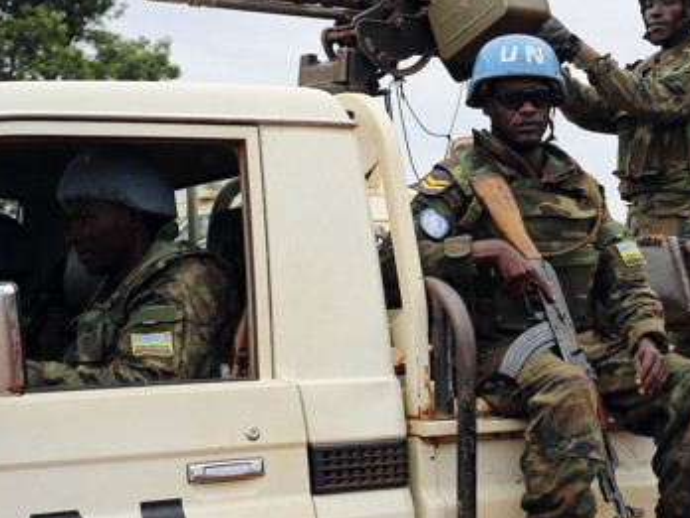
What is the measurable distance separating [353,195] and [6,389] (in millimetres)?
1058

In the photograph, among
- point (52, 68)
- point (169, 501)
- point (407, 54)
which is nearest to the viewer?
point (169, 501)

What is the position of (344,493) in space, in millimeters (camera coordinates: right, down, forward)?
(-1, 563, 3879)

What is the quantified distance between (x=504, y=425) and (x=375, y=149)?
2.73ft

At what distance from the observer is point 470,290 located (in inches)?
179

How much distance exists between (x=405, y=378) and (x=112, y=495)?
83cm

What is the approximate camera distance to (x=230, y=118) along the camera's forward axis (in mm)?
3978

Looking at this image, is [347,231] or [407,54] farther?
[407,54]

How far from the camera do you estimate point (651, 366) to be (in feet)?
14.0

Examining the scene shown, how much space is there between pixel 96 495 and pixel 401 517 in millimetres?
749

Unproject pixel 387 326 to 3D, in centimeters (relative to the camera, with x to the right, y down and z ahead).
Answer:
(11, 17, 408)

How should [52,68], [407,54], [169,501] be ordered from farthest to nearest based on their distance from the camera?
[52,68], [407,54], [169,501]

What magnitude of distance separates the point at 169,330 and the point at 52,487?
531 mm

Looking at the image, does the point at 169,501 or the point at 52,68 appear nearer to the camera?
the point at 169,501

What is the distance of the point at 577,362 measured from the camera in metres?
4.25

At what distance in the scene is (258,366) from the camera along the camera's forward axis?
391cm

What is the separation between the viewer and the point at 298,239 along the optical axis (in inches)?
157

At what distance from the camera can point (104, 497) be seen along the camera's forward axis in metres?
3.65

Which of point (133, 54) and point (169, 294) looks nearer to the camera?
point (169, 294)

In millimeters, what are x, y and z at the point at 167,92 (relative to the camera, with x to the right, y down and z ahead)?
(-423, -400, 3921)

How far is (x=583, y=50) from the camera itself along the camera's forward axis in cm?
613

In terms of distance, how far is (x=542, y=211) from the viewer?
15.6ft

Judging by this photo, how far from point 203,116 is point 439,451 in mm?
1007
